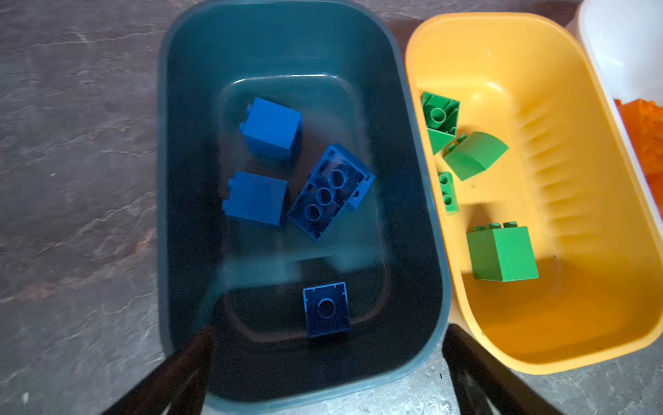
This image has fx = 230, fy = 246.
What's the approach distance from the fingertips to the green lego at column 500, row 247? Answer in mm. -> 88 mm
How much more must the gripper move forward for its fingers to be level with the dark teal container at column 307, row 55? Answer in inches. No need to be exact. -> 7 in
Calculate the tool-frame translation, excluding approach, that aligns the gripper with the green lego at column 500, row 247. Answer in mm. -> 138 mm to the right; 22 mm down
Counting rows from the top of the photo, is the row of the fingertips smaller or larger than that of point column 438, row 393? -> Smaller
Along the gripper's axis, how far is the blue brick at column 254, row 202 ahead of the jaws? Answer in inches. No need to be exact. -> 4 in
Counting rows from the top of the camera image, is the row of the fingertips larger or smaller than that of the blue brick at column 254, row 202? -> Larger
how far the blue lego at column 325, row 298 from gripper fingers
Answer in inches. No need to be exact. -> 3 in
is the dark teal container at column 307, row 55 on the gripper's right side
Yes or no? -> No
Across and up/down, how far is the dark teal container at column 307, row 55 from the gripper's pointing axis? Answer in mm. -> 16 mm to the left; 107 mm up
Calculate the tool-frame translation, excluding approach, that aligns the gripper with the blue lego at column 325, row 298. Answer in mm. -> 1 mm to the left; 46 mm down
